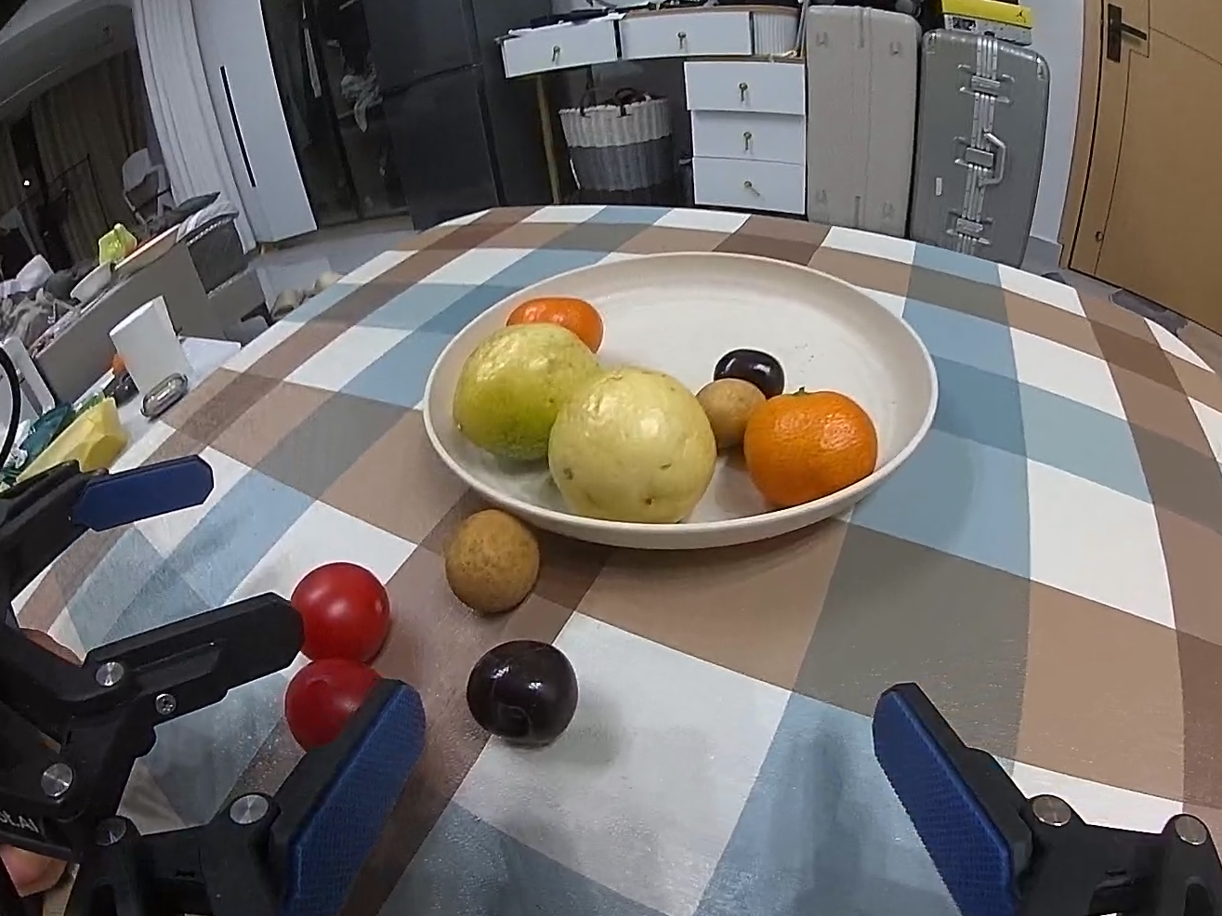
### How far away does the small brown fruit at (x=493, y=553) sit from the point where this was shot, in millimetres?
148 millimetres

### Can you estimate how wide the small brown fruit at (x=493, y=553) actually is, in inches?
1.0 inches

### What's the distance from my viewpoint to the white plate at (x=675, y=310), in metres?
0.269 metres

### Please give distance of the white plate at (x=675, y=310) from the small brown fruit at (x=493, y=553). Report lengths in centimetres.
17.7 centimetres

